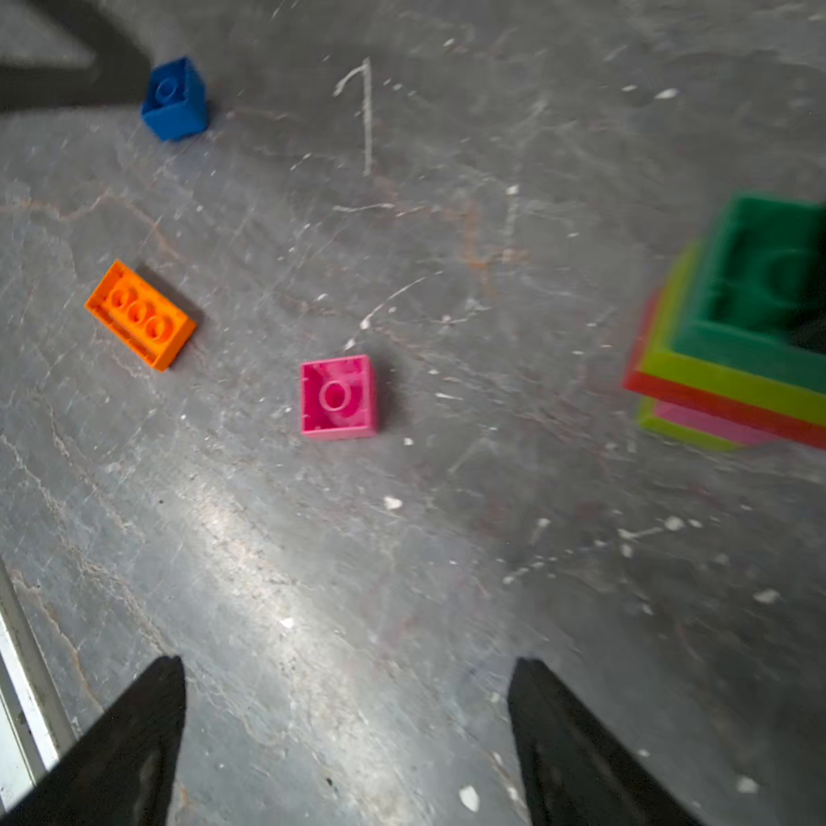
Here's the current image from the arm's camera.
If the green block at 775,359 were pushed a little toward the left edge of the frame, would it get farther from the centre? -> no
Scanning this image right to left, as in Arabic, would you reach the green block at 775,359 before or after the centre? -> before
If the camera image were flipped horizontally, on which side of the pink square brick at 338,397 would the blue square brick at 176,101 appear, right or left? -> right
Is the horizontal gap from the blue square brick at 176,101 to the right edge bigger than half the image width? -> yes
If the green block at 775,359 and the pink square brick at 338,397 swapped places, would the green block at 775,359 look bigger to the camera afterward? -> no
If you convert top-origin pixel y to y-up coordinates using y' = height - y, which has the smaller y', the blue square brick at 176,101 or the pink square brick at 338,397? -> the pink square brick
